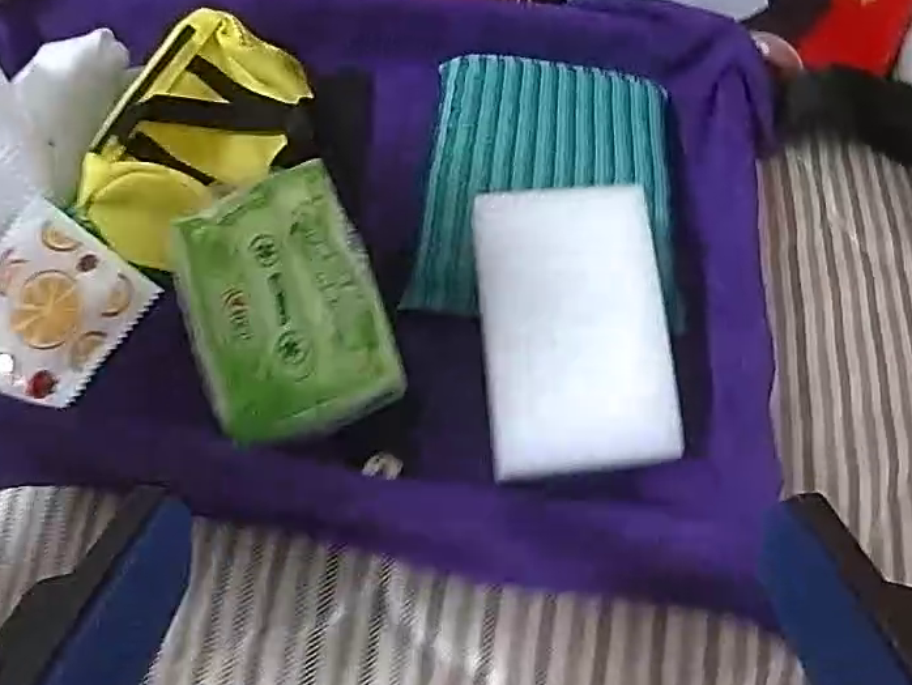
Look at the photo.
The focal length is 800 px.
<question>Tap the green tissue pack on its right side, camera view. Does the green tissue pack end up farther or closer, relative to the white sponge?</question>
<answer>farther</answer>
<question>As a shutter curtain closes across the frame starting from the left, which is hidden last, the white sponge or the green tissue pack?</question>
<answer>the white sponge</answer>
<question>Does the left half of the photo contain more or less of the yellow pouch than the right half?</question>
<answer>more</answer>
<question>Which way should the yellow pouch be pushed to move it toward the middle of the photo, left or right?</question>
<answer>right</answer>
